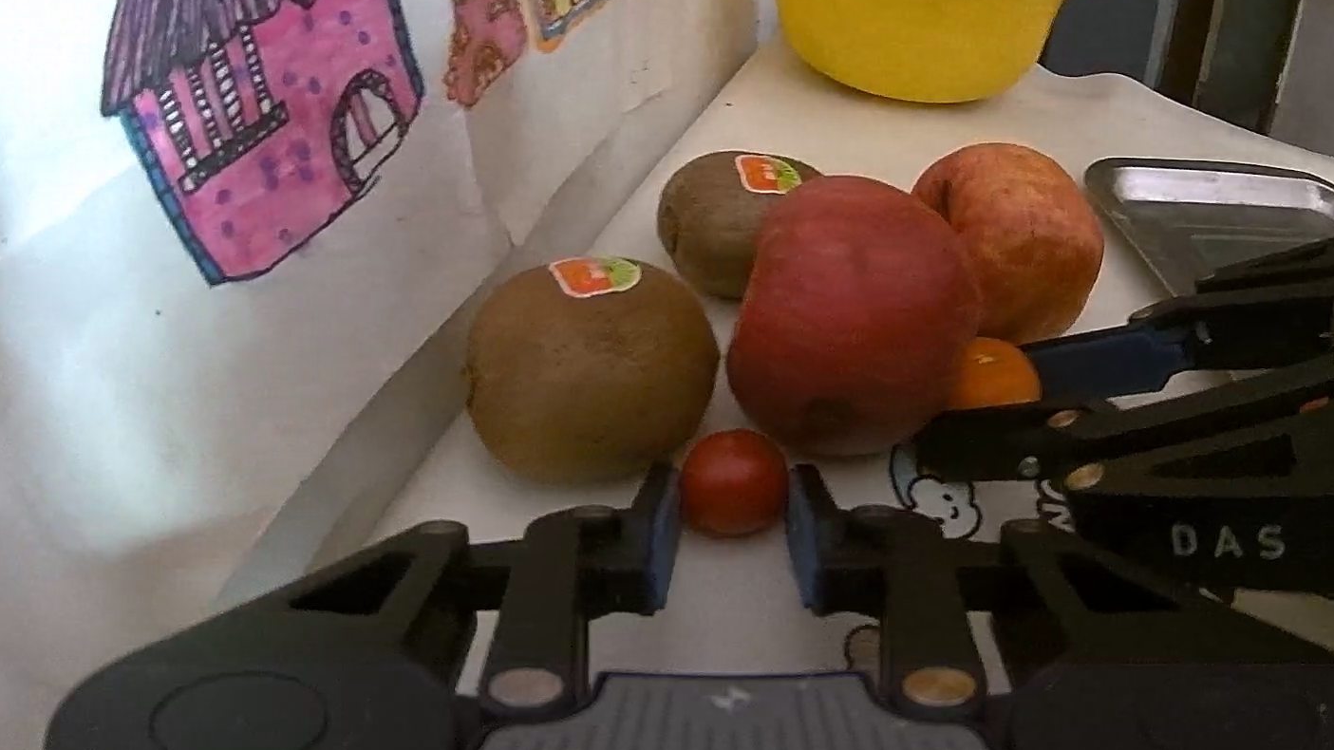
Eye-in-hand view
Which is it for the tray at (1190,216) to reach the kiwi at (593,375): farther from the camera, or closer to it? Format: JSON
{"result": "closer"}
Someone wants to drag the small cherry tomato at (736,478) to the red apple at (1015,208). Do they drag it right or left in the picture? Format: JSON
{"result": "right"}
With the tray at (1190,216) as the destination, does the small cherry tomato at (736,478) travel closer to the camera or farther from the camera? Format: JSON
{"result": "farther"}
